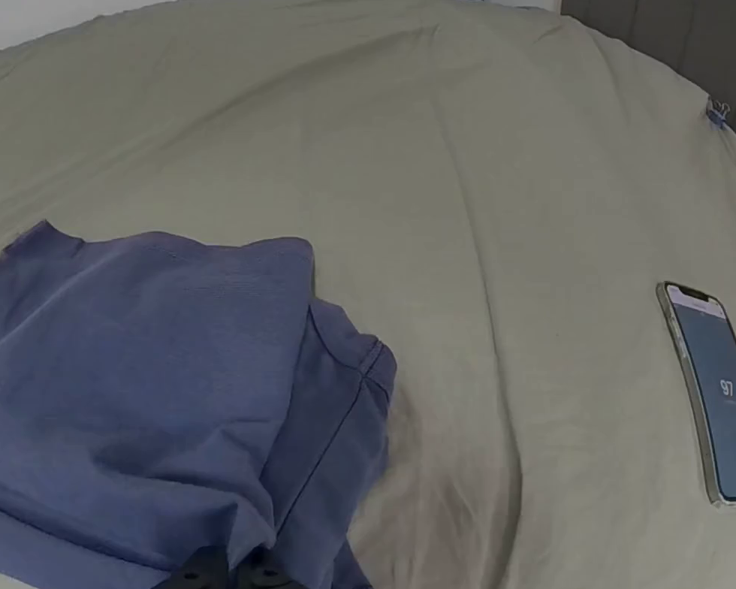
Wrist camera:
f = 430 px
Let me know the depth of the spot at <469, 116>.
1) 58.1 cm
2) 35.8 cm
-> 2
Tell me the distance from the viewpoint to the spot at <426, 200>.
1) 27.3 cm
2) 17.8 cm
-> 1
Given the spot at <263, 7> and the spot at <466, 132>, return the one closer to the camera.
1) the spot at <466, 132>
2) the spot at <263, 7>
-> 1
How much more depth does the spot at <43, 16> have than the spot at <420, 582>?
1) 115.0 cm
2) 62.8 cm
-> 2
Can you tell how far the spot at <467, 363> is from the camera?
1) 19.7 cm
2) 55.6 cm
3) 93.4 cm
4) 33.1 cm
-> 1
